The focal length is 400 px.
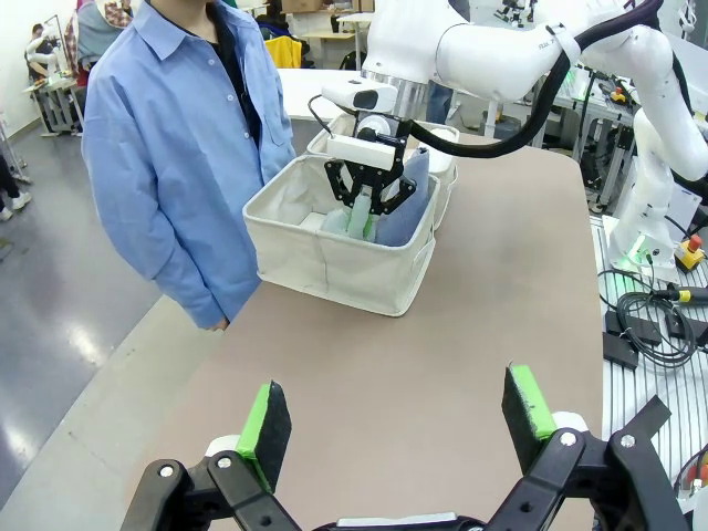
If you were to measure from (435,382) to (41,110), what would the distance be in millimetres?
5741

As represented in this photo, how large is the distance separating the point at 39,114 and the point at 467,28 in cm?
656.2

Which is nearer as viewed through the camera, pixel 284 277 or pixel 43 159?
pixel 284 277

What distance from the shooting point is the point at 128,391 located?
148.6 centimetres

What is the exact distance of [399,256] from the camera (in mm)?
542

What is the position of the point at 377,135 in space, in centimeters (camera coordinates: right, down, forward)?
(2.9, -15.3, 43.7)

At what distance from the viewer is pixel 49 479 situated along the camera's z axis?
1.140 m

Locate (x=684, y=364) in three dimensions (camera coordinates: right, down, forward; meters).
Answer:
(0.750, 0.213, 0.663)

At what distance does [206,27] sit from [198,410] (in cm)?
66.5

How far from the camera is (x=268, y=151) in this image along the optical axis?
2.572 ft

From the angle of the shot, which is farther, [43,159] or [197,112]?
[43,159]

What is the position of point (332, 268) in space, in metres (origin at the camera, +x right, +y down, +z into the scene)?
(-0.030, -0.003, 0.608)

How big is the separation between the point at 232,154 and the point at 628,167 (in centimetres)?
241.9

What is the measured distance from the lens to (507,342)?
0.587 meters

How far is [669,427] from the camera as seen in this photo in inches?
22.48

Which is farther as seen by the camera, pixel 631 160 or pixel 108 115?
pixel 631 160

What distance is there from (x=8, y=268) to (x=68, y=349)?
1240 millimetres

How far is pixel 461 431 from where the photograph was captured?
0.486 metres

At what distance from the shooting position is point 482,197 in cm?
86.8

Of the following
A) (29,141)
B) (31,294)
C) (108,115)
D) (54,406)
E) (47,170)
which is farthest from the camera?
(29,141)

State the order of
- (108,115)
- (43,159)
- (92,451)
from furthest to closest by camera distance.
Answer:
1. (43,159)
2. (92,451)
3. (108,115)

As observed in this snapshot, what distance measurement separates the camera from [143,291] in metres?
1.942

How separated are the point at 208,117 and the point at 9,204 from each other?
3601 millimetres
